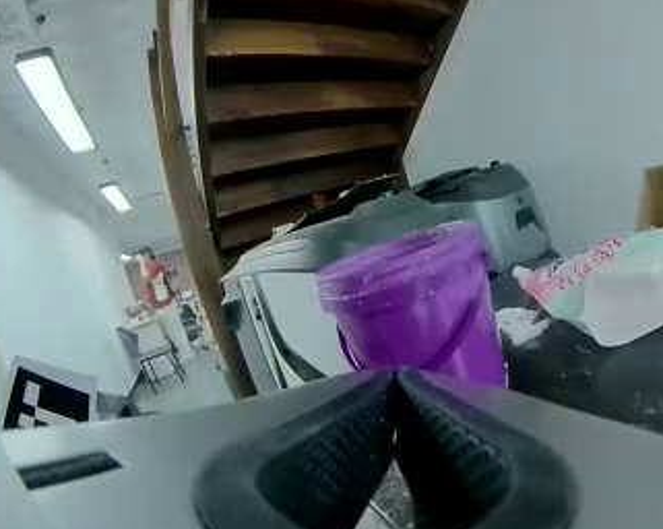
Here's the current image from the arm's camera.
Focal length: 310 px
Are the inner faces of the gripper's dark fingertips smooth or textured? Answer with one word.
Textured

Find the depth of the point at (298, 174). Answer in m. Round it.
The image puts the point at (298, 174) at a depth of 1.81 metres.

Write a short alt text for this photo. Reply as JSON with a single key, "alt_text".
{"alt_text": "A gripper's view of a purple bucket on a dark surface, with wooden stairs overhead and a person in the background."}

Does the gap between the lens and the bucket at (414, 296) exceed 0.1 metres? Answer yes or no.
Yes.

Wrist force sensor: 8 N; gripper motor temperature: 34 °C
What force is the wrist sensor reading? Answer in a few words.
8 N

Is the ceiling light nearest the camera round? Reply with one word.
No

